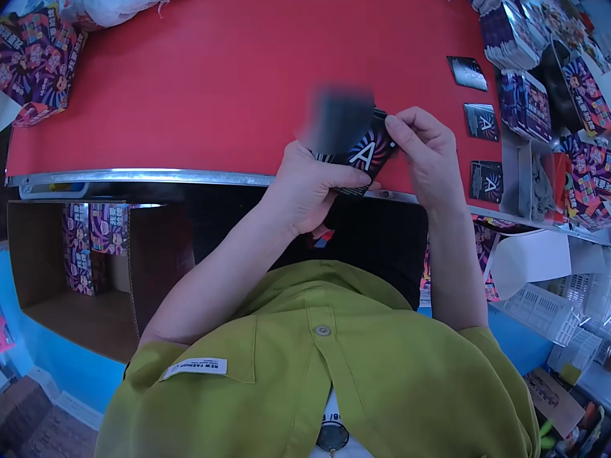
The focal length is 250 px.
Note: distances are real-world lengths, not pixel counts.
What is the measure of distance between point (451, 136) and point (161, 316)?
1.224 ft

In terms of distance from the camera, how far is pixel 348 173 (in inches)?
8.92

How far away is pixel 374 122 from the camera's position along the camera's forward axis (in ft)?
0.718

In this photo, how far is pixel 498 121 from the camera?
315 mm

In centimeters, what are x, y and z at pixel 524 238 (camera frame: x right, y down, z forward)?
(72.6, 2.9, 58.2)

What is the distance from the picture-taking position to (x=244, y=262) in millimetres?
243

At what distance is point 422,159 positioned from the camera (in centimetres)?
20.9

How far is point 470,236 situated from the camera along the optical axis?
0.768 ft

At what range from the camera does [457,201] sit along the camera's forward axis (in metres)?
0.217

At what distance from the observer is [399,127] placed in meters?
0.210

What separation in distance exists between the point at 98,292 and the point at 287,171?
96.2cm

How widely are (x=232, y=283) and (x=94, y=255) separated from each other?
29.48 inches

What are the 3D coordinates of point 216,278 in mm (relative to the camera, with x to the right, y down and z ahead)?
(-93, 51, 241)

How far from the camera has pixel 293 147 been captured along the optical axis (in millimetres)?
240

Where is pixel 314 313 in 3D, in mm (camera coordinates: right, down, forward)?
(8, 77, 217)
